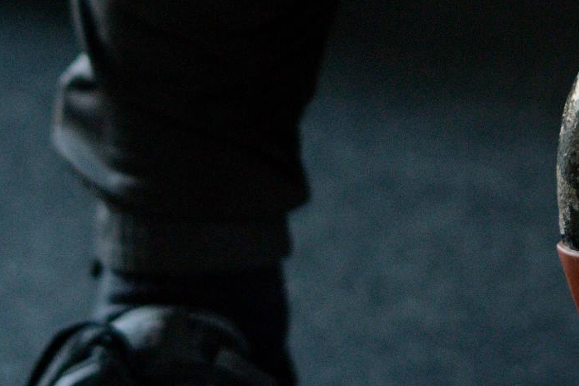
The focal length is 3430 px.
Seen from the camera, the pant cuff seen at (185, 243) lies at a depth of 4.4 ft.
